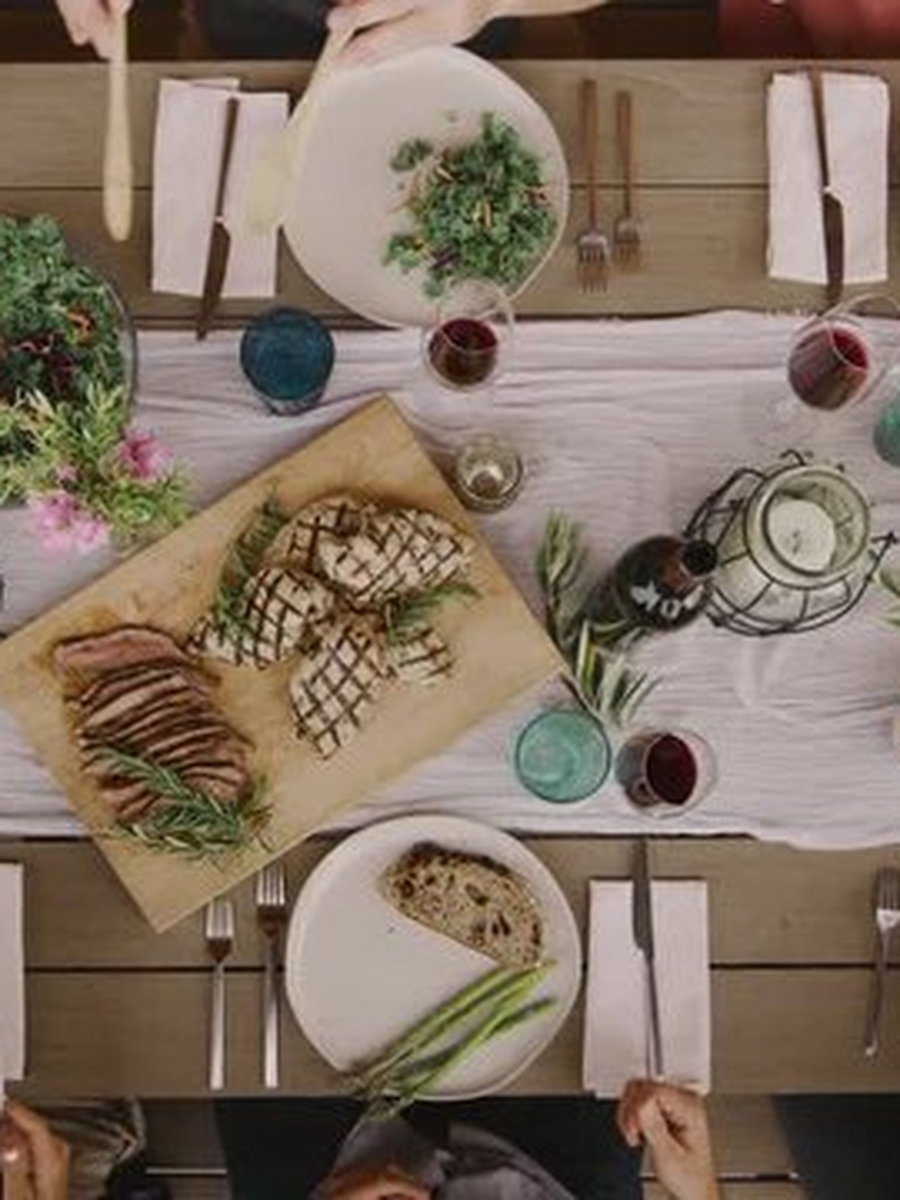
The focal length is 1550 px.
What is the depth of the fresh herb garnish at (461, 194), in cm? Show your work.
Edge pixels: (484, 114), (484, 286)
Physical span parallel to the image plane ~ 21.6 cm
Apparent span = 286 - 114 = 172 px
Distance = focal length * physical span / apparent span = 1550 * 21.6 / 172 = 194.7 cm
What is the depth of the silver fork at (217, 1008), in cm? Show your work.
Edge pixels: (217, 900), (217, 1092)
Physical span parallel to the image plane ~ 24.1 cm
Apparent span = 1092 - 900 = 192 px
Distance = focal length * physical span / apparent span = 1550 * 24.1 / 192 = 194.6 cm
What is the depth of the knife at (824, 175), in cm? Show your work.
Edge pixels: (820, 71), (838, 304)
Physical span parallel to the image plane ~ 30.8 cm
Apparent span = sqrt((838 - 820)**2 + (304 - 71)**2) = 234 px
Distance = focal length * physical span / apparent span = 1550 * 30.8 / 234 = 204.0 cm
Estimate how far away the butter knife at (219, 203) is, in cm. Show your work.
Edge pixels: (237, 99), (206, 336)
Physical span parallel to the image plane ~ 30.9 cm
Apparent span = sqrt((237 - 206)**2 + (336 - 99)**2) = 239 px
Distance = focal length * physical span / apparent span = 1550 * 30.9 / 239 = 200.4 cm
